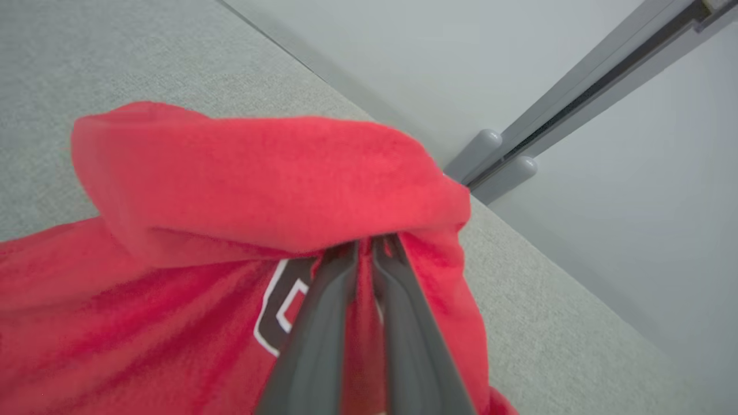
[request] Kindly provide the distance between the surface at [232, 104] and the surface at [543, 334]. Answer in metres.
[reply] 0.312 m
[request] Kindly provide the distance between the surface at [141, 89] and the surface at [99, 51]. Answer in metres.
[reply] 0.053 m
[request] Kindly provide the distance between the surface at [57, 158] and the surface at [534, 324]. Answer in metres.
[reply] 0.351 m
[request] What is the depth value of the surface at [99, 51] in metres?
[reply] 0.211 m
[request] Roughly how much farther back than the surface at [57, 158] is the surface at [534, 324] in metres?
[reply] 0.056 m
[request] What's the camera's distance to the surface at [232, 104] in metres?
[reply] 0.228 m
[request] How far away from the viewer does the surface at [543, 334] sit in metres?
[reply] 0.221 m
